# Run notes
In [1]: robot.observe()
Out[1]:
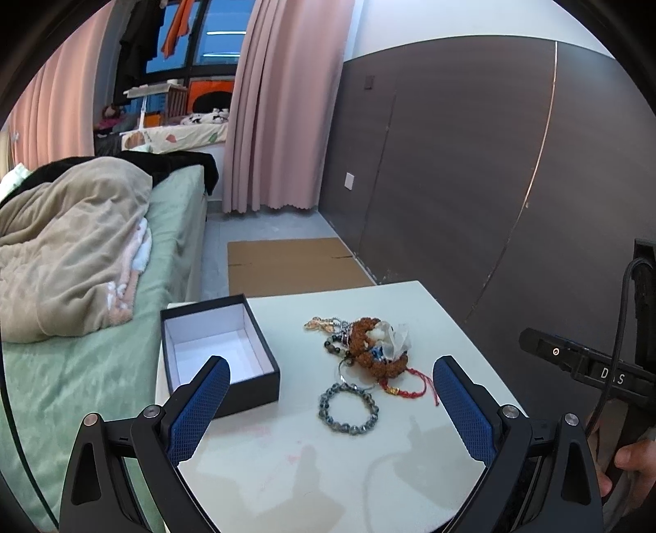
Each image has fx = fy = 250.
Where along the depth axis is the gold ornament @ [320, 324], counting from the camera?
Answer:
13.4 inches
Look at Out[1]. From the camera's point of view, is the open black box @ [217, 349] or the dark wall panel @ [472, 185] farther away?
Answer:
the dark wall panel
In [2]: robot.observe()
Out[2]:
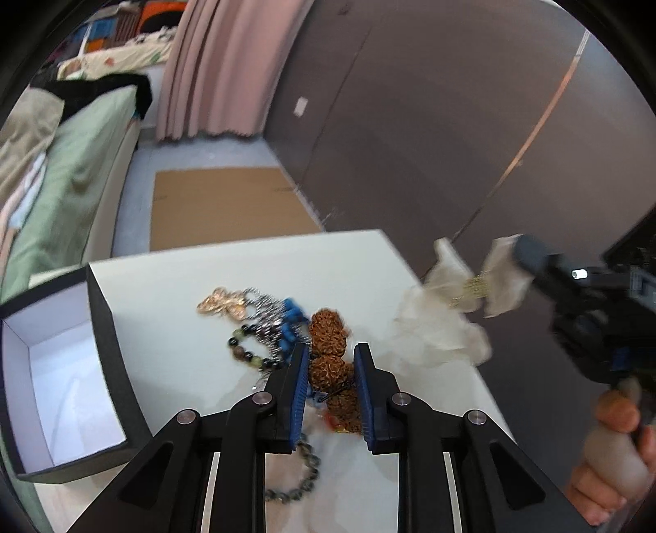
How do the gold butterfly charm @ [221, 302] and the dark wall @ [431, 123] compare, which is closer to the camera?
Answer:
the gold butterfly charm
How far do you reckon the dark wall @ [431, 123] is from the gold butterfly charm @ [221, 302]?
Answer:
27.0 inches
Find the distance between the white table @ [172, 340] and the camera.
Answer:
6.2 inches
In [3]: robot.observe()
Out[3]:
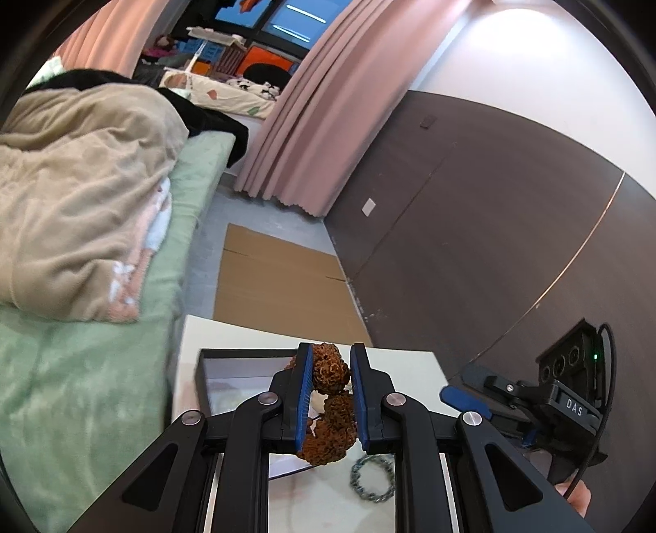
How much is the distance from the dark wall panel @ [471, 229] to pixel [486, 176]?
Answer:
9.1 inches
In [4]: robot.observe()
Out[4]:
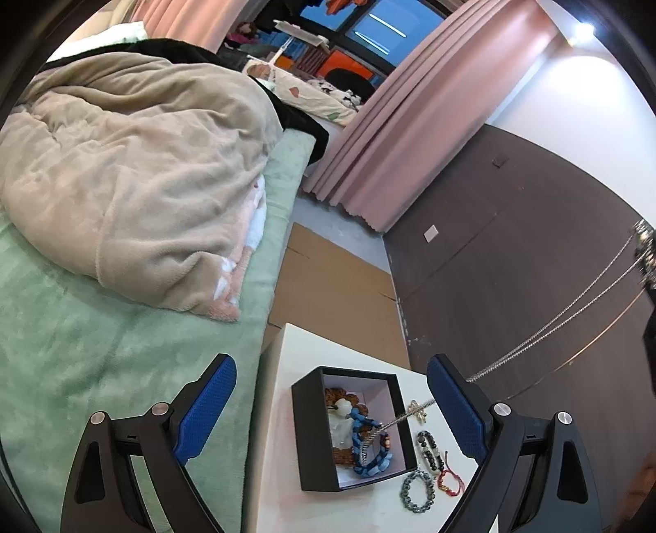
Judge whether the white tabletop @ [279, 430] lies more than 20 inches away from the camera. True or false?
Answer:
false
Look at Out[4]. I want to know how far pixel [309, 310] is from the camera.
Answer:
38.5 inches
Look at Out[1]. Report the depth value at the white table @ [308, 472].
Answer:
7.3 inches
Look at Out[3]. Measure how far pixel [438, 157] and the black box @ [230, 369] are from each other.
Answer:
46.9 inches
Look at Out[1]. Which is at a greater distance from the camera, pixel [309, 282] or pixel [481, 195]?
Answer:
pixel [309, 282]
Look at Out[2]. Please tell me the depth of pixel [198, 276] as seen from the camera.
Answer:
7.9 inches
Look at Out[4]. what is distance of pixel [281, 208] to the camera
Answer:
19.4 inches
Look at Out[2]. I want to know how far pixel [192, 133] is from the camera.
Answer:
43.7 inches
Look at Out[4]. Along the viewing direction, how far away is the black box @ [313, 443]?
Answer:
7.4 inches
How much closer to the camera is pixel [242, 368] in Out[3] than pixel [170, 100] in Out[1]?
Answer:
46.9 inches
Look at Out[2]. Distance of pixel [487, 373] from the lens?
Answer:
21.3 inches
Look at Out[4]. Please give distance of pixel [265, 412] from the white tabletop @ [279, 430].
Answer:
0.9 inches
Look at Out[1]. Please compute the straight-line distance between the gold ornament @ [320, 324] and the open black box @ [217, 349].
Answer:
5.5 inches
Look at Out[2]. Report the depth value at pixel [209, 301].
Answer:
7.4 inches
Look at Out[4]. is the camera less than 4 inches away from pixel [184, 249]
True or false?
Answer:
false
